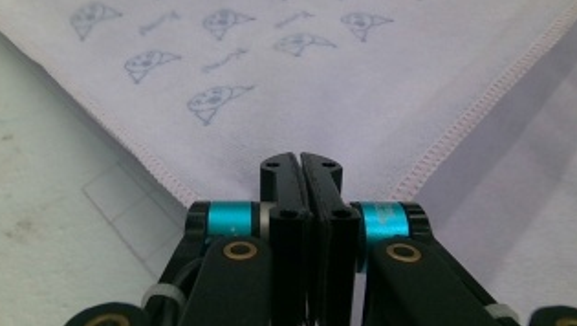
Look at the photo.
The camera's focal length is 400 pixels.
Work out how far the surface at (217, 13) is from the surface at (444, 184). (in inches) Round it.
Looks like 6 in.
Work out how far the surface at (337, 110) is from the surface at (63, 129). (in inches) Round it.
Looks like 5 in.
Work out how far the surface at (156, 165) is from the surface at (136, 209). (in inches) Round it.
Looks like 1 in.
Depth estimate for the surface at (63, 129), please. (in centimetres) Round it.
I'd estimate 19 cm.
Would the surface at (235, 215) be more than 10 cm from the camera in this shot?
No
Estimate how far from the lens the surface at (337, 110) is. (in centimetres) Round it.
I'd say 19 cm.
